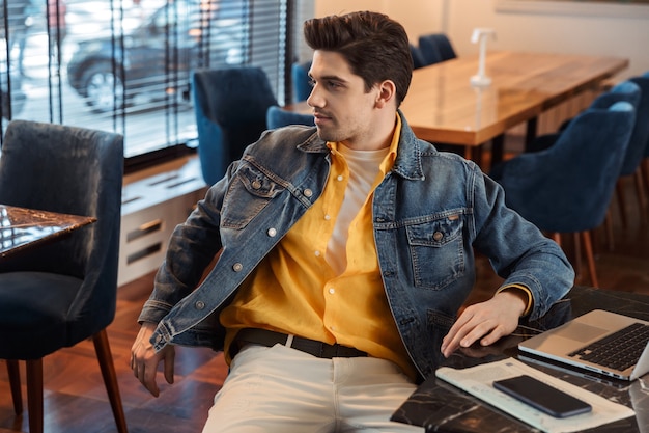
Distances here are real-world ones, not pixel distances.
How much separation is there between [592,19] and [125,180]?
4.09 meters

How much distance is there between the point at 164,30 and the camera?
4938 millimetres

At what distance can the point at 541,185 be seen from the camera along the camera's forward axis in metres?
3.86

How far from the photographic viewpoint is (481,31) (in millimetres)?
5234

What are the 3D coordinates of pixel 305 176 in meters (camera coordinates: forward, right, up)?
(1.89, -0.04, 0.08)

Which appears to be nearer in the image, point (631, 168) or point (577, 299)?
point (577, 299)

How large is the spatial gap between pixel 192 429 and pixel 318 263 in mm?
1171

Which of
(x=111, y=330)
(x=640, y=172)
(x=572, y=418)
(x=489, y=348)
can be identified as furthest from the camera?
(x=640, y=172)

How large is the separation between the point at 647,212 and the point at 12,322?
4262mm

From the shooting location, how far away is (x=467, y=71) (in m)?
5.69

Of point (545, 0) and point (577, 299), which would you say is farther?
point (545, 0)

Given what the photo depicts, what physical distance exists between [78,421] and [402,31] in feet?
5.41

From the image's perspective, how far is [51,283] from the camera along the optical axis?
2.68m

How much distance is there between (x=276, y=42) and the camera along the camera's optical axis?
6.25 m

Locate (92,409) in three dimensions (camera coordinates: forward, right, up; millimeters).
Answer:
(2947, -704, -586)

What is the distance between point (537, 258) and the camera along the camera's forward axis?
70.4 inches

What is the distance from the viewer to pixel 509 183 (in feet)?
12.8

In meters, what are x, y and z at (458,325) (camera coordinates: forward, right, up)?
(1.61, 0.22, -0.18)

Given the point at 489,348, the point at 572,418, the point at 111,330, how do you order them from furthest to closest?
the point at 111,330 → the point at 489,348 → the point at 572,418

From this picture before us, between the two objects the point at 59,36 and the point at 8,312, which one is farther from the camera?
the point at 59,36

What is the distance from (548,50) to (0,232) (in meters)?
5.76

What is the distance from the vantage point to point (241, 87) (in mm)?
4254

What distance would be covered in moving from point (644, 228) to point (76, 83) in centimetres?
315
